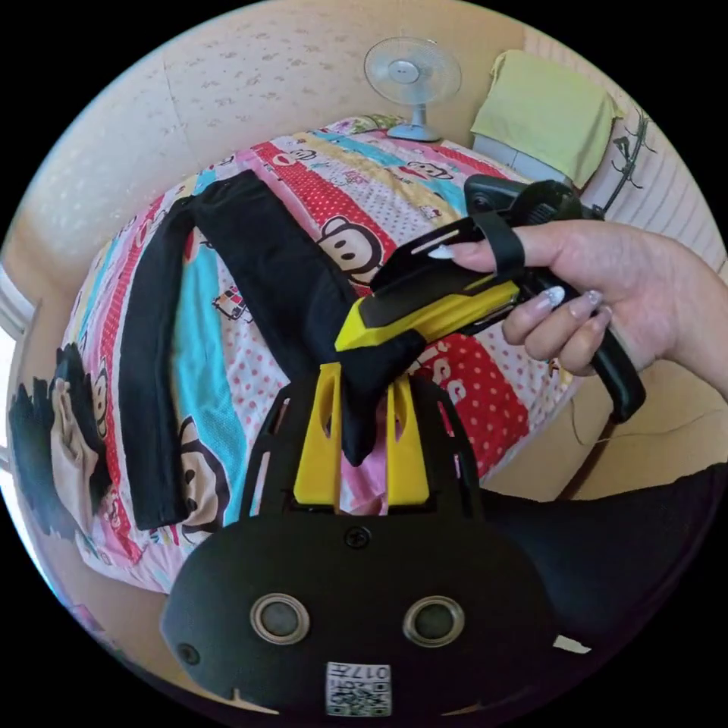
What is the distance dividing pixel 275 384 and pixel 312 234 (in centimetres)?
34.9

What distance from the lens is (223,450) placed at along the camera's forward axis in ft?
0.84

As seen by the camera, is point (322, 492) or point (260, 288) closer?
point (322, 492)

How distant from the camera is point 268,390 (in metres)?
0.29

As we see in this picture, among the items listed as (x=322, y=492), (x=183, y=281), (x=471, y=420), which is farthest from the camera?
(x=183, y=281)

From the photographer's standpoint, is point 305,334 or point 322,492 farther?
point 305,334

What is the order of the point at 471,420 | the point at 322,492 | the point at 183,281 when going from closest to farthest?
1. the point at 322,492
2. the point at 471,420
3. the point at 183,281

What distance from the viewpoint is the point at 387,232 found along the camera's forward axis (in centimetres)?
41.2

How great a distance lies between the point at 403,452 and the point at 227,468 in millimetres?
290

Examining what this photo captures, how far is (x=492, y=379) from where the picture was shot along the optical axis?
0.28 metres

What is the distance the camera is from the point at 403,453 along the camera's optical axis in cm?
7.6

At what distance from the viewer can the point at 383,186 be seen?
1.585 feet

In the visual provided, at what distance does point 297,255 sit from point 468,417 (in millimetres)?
402

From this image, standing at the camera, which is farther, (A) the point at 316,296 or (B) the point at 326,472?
(A) the point at 316,296

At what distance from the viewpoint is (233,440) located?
0.26 meters

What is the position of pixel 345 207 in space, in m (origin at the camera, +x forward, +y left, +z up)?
(0.445, 0.052, 0.416)

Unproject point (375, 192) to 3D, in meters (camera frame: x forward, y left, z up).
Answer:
(0.470, -0.027, 0.497)

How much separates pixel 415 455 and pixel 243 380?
0.30 meters

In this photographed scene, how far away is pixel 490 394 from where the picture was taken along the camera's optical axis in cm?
27.8

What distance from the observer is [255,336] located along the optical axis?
326 millimetres

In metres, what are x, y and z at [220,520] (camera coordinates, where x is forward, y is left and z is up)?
(0.222, 0.211, -0.213)

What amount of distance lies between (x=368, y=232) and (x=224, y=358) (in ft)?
1.26

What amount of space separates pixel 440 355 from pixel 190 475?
1.410 feet
